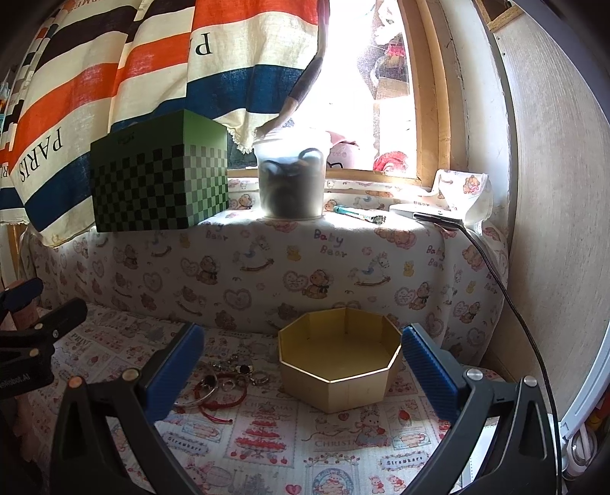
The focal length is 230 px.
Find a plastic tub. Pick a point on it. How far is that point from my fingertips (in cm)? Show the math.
Where the fingertips would meet: at (305, 320), depth ≈ 12.9 cm
Plastic tub: at (291, 155), depth ≈ 23.2 cm
Forward = object depth - fingertip depth = 23.2 - 12.9 = 10.3 cm
Right of the fingertips ≈ -1.4 cm
Down from the fingertips ≈ -14.4 cm
Straight-line distance = √(forward² + right² + down²) = √(10.3² + (-1.4)² + (-14.4)²) = 17.8 cm
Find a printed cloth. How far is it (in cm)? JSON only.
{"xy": [280, 446], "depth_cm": 13.7}
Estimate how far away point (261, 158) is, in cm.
24.5
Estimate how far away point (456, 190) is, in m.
0.285
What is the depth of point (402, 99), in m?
0.355
